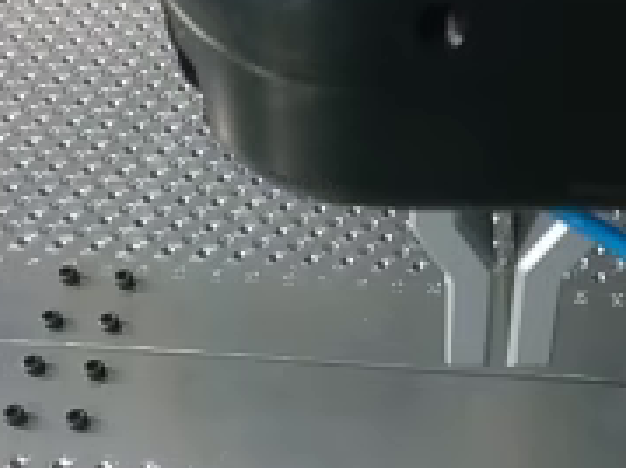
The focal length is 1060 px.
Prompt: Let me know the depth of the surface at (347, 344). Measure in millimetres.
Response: 550 millimetres or so.

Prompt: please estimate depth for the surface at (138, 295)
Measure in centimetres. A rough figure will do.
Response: Estimated at 58 centimetres.

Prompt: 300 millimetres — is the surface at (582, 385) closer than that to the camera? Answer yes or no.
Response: No.

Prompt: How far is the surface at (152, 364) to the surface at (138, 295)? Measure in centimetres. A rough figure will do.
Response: That's roughly 5 centimetres.

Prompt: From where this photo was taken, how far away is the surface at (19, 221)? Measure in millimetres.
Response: Looks like 623 millimetres.

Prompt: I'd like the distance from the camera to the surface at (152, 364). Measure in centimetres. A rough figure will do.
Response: Close to 55 centimetres.

